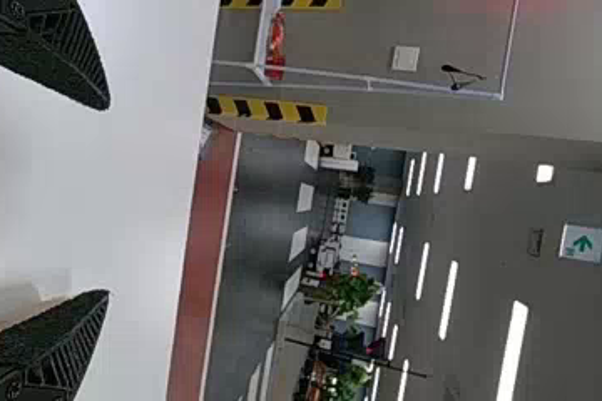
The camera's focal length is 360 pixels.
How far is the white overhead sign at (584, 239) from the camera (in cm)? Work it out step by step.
Physical span ≈ 21.3 cm
Opposite edges: (581, 259), (586, 227)
Apparent span = √((586 - 581)² + (259 - 227)²) = 32 px
Distance = focal length · physical span / apparent span = 360 · 21.3 / 32 = 239.6 cm
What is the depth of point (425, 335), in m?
6.928
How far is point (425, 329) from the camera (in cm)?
698.8
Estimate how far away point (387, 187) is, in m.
12.558
